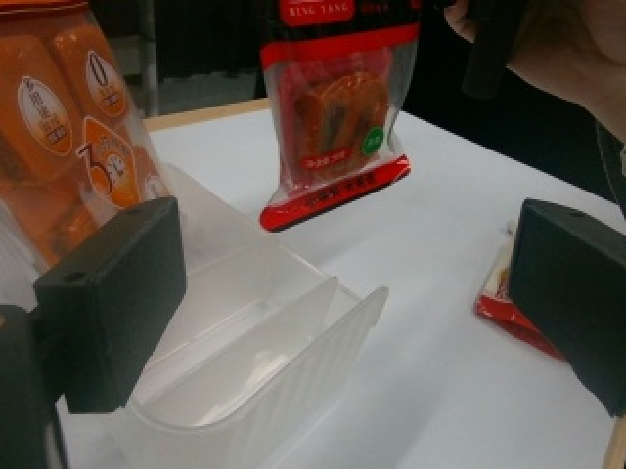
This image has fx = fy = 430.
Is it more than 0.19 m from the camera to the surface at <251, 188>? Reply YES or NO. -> YES
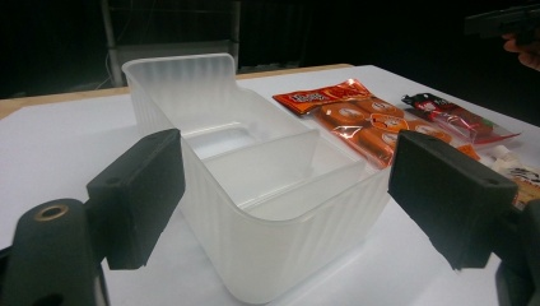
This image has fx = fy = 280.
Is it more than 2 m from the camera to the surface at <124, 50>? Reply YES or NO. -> NO
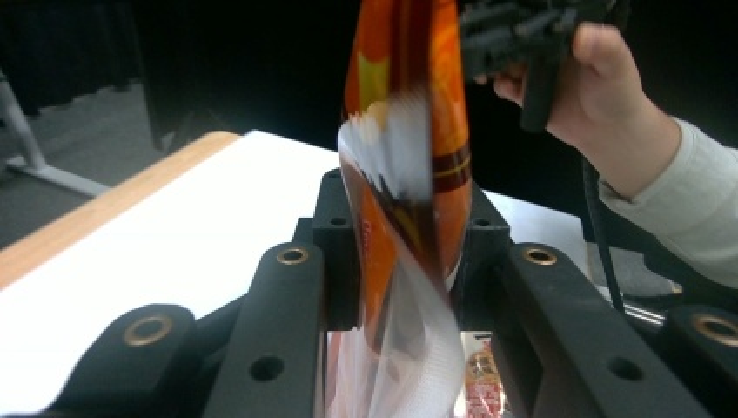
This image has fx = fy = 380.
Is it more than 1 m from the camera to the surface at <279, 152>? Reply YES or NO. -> NO
